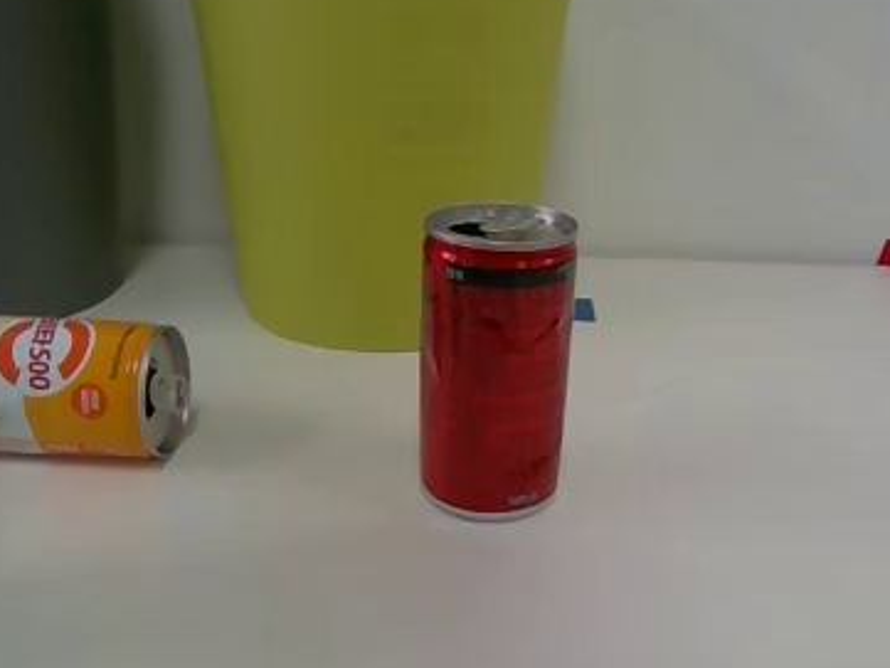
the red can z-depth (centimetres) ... 32
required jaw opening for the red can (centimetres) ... 5
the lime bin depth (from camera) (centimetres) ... 42
